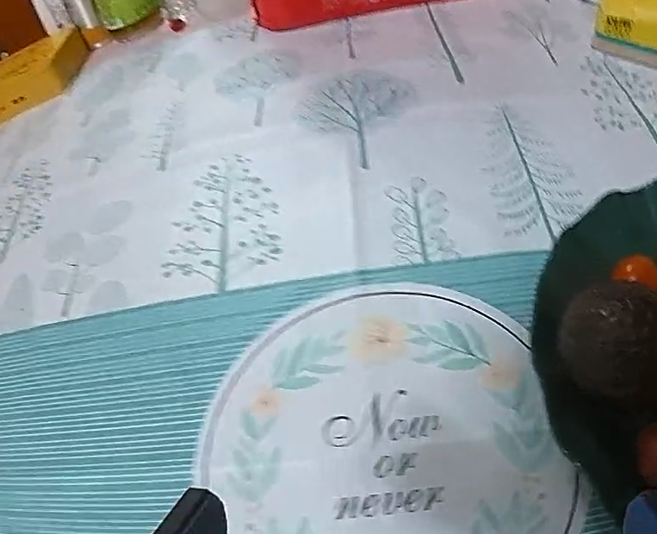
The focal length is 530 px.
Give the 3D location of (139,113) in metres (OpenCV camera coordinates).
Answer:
(-0.187, -0.153, 0.483)

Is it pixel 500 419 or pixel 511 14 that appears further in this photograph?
pixel 511 14

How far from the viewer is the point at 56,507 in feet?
0.87

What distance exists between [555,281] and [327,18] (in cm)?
38.5

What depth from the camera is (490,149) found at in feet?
1.18

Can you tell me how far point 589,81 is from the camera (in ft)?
1.29

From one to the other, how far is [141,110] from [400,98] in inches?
9.90

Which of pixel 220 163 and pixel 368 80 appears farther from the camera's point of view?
pixel 368 80

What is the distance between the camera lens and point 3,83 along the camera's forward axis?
54.8 centimetres

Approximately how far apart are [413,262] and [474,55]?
0.775 ft

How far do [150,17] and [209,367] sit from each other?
509mm

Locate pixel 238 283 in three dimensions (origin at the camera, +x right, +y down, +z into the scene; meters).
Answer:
(-0.056, 0.010, 0.329)

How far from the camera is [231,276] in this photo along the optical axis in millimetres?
334

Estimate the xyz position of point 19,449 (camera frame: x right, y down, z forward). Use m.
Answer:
(-0.211, 0.108, 0.294)

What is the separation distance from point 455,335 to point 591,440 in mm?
94

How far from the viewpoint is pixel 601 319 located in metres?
0.21

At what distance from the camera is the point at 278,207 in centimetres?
36.2

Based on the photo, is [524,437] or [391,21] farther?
[391,21]

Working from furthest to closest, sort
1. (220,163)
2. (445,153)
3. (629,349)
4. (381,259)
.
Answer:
1. (220,163)
2. (445,153)
3. (381,259)
4. (629,349)

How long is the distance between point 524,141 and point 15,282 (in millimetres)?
411

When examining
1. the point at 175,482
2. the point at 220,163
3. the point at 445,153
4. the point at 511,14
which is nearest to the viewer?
the point at 175,482

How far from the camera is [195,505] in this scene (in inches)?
4.00

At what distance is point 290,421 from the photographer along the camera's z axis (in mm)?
269
